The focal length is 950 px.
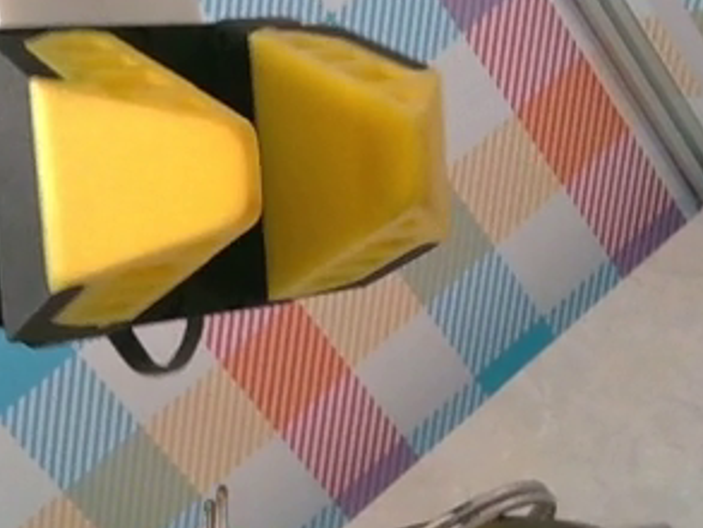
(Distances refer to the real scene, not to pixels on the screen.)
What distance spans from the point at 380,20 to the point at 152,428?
405 millimetres

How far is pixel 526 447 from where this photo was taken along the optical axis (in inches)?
30.04

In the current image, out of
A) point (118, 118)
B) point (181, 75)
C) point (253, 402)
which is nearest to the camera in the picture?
point (118, 118)

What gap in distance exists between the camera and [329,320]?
849mm

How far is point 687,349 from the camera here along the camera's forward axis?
2.466ft

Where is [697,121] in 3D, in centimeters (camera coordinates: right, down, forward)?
(31.3, -13.2, 92.1)

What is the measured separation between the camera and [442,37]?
33.47 inches

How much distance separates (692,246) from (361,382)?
307 mm

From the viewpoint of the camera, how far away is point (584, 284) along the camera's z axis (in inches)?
37.17

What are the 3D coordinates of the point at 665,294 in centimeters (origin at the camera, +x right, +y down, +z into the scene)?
(25.4, 2.4, 82.6)

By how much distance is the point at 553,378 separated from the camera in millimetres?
817

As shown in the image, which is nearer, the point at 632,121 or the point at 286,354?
the point at 286,354

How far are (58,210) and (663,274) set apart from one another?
2.530 feet

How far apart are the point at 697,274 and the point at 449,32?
0.949 ft

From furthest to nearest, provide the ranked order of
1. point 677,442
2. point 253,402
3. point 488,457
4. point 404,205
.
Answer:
point 253,402
point 488,457
point 677,442
point 404,205

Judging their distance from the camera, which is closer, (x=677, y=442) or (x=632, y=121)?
(x=677, y=442)

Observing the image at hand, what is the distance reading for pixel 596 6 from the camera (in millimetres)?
877

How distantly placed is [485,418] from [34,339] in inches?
26.93

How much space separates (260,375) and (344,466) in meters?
0.122

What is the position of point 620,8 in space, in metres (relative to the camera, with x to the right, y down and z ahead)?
(0.236, -0.228, 0.880)

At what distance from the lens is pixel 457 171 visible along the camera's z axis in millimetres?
876

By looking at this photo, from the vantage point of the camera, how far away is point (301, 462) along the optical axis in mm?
860

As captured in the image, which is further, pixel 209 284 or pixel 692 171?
pixel 692 171
